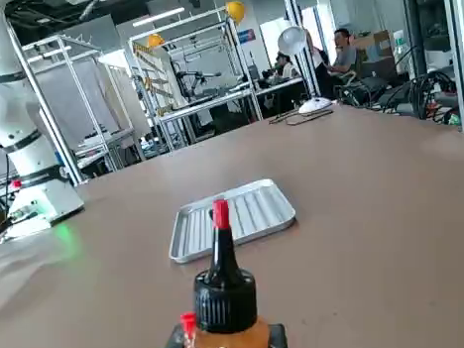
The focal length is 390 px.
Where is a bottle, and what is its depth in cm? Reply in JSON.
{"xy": [226, 340], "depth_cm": 12.4}
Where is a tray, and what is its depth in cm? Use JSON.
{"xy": [262, 211], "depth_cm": 64.6}
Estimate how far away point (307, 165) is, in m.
0.838
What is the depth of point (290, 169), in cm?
85.4
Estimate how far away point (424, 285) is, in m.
0.346
